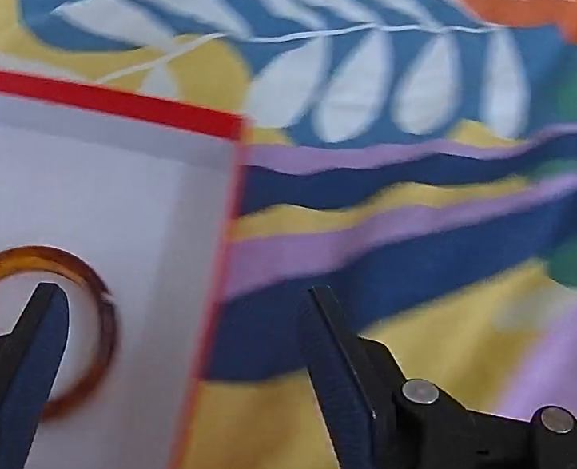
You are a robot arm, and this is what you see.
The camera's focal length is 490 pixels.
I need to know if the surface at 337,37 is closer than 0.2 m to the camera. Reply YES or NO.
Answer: NO
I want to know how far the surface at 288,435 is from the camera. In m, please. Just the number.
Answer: 0.178
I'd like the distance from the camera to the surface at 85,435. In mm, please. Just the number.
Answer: 164
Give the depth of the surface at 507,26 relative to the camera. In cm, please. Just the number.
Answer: 33.7
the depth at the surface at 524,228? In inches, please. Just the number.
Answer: 9.7
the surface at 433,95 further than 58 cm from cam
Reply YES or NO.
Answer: NO
